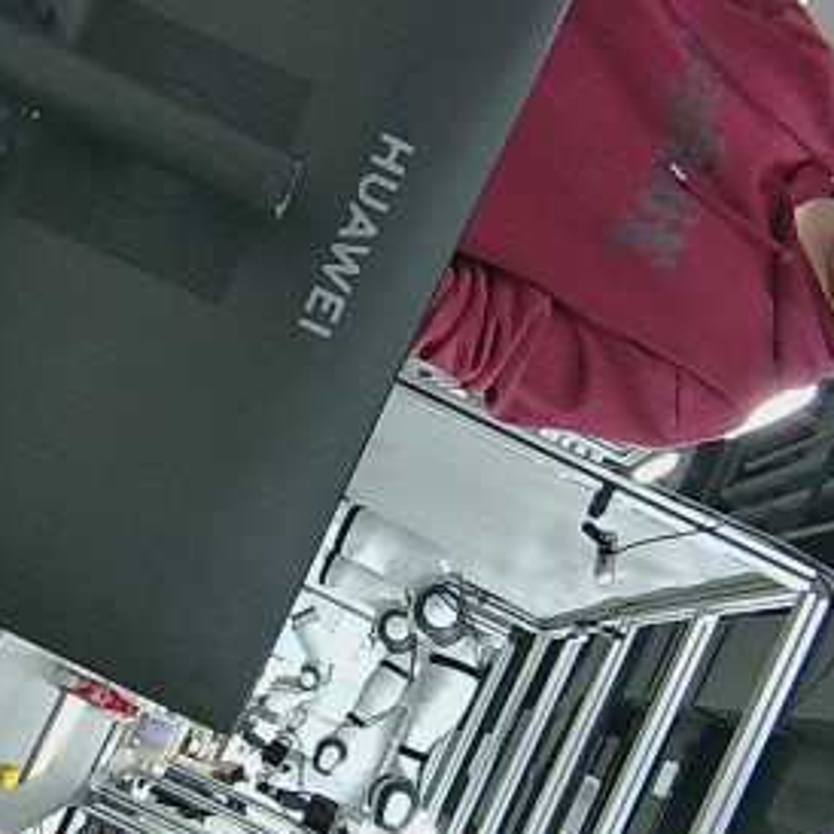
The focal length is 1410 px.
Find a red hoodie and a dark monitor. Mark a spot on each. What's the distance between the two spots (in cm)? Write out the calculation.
Red hoodie: at (631, 296), depth ≈ 144.9 cm
Dark monitor: at (77, 388), depth ≈ 74.2 cm
Gap in the image plane ≈ 49.0 cm
Depth gap = 144.9 - 74.2 = 70.7 cm
Straight-line distance = √(gap in the image plane² + depth gap²) = √(49.0² + 70.7²) = 86.0 cm
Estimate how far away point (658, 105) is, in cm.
139.8
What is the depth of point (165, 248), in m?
0.730
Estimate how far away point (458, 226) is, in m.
0.724
